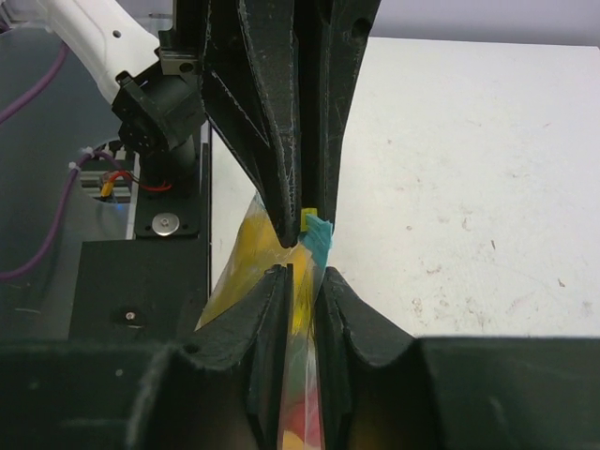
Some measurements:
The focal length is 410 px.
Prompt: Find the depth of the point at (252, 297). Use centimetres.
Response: Roughly 10.7 cm from the viewpoint.

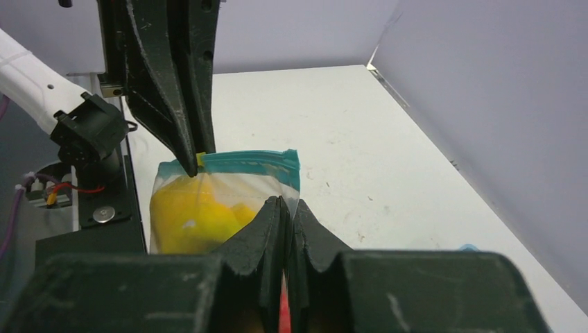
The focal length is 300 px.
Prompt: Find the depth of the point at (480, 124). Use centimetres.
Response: Roughly 70.9 cm from the viewpoint.

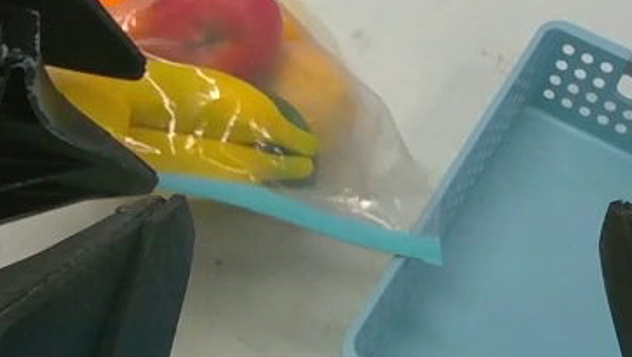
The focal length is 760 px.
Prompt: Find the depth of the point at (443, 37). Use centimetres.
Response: Roughly 61.2 cm from the viewpoint.

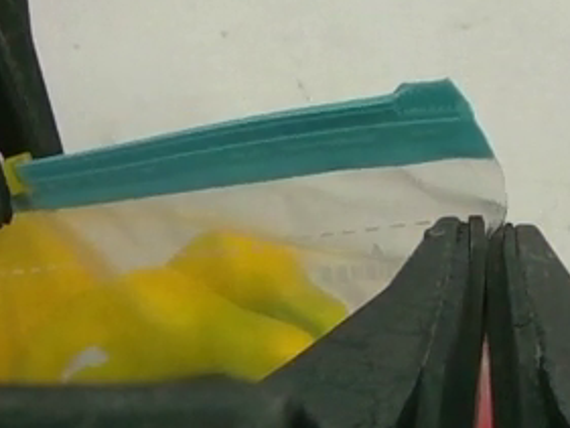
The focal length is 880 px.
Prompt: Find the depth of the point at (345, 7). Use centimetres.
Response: Roughly 68.2 cm from the viewpoint.

